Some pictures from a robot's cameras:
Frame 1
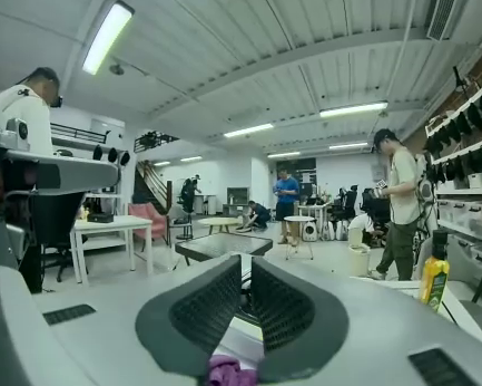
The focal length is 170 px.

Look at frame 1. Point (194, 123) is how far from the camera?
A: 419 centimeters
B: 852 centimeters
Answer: A
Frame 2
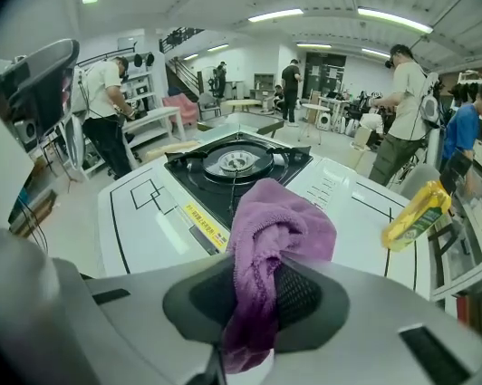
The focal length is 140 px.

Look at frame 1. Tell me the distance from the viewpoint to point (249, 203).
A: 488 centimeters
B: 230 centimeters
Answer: A
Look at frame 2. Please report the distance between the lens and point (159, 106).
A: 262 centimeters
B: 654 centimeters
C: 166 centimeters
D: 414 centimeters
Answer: A
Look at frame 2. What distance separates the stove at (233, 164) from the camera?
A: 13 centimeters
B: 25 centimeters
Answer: B
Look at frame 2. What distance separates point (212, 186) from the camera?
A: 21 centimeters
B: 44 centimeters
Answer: A
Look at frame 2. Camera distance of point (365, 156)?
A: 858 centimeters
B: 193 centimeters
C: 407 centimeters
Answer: B
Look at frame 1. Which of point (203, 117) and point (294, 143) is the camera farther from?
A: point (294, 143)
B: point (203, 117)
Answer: A
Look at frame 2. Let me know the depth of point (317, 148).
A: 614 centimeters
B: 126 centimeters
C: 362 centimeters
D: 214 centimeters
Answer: D
